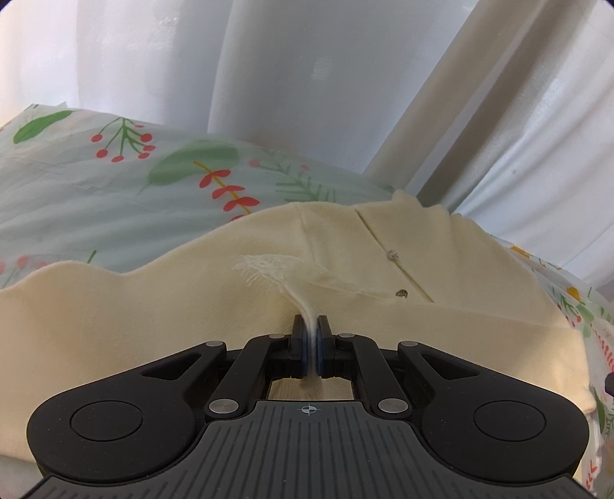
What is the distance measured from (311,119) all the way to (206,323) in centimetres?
21.2

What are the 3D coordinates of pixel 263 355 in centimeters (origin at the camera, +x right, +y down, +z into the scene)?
(-1.4, 3.3, 8.7)

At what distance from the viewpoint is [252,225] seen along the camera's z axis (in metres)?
0.196

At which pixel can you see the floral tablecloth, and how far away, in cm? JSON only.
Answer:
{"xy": [115, 184], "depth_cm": 18.5}

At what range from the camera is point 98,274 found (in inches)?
5.00

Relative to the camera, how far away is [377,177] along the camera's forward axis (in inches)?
12.08

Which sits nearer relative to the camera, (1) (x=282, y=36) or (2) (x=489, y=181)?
(1) (x=282, y=36)

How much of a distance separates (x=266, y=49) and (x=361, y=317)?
0.231m

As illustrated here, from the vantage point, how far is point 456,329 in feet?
0.629

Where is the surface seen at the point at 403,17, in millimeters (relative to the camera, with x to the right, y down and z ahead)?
(79, -196, 168)

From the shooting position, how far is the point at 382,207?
0.246 meters

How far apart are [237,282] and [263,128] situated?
176 mm

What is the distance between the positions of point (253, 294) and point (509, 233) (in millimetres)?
419

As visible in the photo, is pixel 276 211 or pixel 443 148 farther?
pixel 443 148

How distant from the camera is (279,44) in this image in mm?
200

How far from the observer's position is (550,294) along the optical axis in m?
0.298

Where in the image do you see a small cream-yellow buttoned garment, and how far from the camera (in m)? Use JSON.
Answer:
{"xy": [441, 307], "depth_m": 0.202}

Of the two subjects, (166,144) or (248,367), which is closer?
(248,367)

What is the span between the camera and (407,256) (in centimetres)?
23.0
